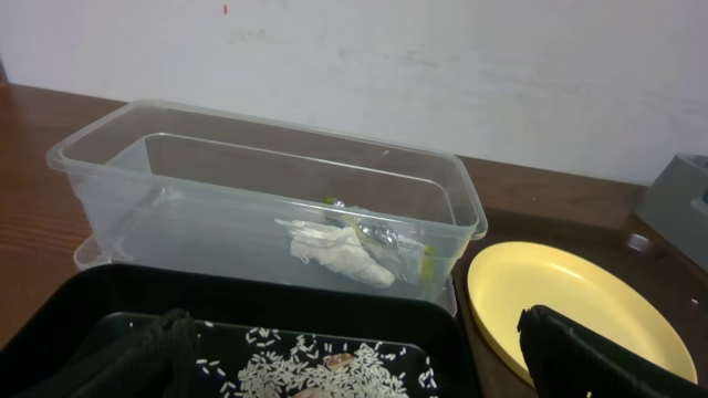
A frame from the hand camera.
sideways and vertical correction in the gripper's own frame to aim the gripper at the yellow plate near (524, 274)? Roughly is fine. To center the yellow plate near (524, 274) on the tool axis, the gripper moves 17 centimeters to the right and 16 centimeters down.
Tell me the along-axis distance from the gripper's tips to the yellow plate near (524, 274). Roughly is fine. In the pointing direction, the distance still to close between the jaws and the yellow plate is 23 centimeters.
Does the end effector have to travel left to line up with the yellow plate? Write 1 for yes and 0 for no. 0
